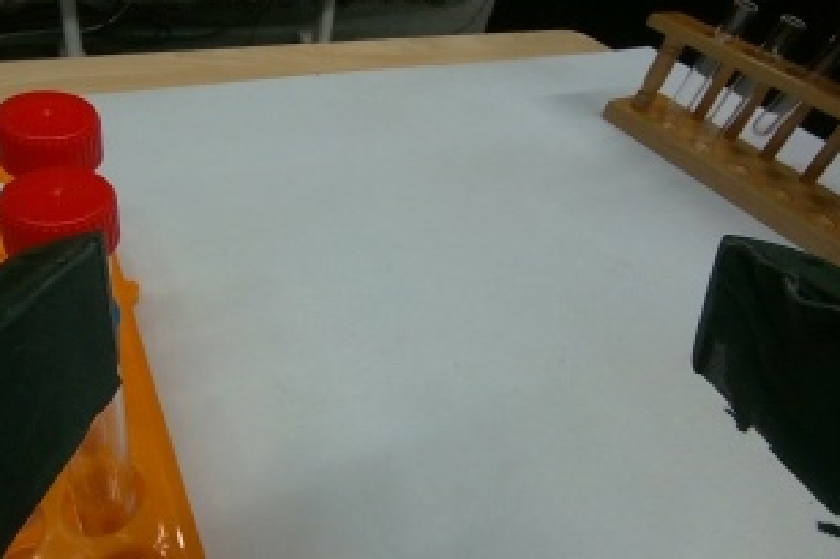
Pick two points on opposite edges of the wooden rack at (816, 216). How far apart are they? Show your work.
Physical span ≈ 9.3 cm
Edge pixels: (759, 220), (827, 80)
Apparent span = √((827 - 759)² + (220 - 80)²) = 156 px
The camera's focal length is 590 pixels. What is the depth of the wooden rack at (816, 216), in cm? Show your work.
Depth = focal length × physical span / apparent span = 590 × 9.3 / 156 = 35.2 cm
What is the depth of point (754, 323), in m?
0.076
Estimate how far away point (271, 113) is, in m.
0.391
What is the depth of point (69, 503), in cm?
13.9
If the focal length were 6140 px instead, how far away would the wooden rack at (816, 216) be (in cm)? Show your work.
Depth = focal length × physical span / apparent span = 6140 × 9.3 / 156 = 366.0 cm
